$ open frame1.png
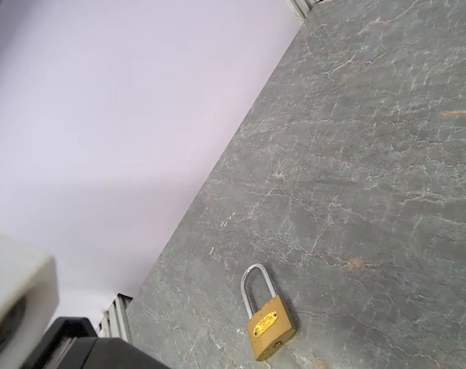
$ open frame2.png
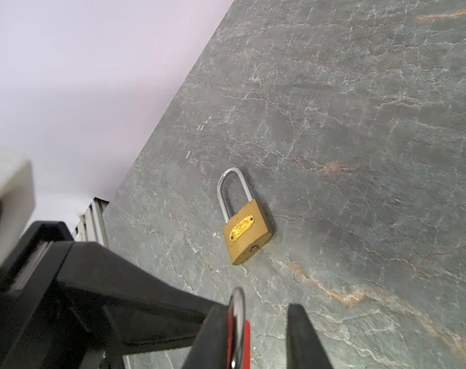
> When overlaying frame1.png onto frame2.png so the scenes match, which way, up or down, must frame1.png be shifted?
up
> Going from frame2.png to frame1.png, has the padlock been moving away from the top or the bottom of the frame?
the top
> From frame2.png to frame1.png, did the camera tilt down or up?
up
